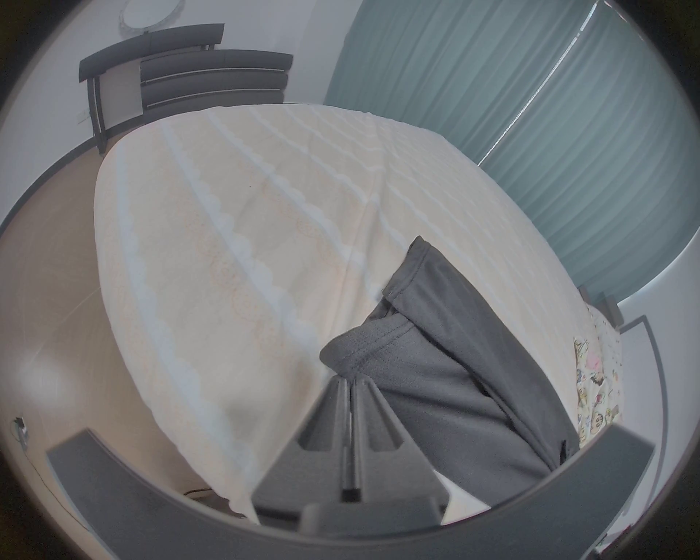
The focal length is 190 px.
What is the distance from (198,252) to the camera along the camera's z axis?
4.46 inches

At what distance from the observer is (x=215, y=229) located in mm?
128

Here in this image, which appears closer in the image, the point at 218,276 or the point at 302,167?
the point at 218,276

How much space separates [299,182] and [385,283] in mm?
145

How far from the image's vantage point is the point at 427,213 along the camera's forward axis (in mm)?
263

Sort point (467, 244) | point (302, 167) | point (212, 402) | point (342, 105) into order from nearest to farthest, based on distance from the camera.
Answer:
1. point (212, 402)
2. point (302, 167)
3. point (467, 244)
4. point (342, 105)

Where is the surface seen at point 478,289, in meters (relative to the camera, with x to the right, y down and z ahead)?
(0.170, 0.013, 0.220)

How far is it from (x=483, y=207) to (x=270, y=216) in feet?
1.672

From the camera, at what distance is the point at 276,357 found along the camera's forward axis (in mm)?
104

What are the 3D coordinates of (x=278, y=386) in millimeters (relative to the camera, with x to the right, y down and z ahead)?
(-40, 61, 96)

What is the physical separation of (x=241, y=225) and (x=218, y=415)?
0.445 ft

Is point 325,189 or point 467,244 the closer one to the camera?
point 325,189

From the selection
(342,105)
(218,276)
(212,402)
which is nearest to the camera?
(212,402)

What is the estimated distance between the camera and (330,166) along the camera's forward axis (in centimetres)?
23.6

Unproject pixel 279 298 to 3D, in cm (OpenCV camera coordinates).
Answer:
(-4.7, 1.3, 12.4)

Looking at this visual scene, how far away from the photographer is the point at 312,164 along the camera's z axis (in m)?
0.224

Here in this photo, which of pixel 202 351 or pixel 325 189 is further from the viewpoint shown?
pixel 325 189

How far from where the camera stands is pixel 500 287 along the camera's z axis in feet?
0.813

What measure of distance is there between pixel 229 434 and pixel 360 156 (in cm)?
37.6

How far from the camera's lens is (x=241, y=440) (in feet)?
0.246

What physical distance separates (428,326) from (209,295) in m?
0.163

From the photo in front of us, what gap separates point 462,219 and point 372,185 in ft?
0.611

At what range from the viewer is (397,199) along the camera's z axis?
249 mm
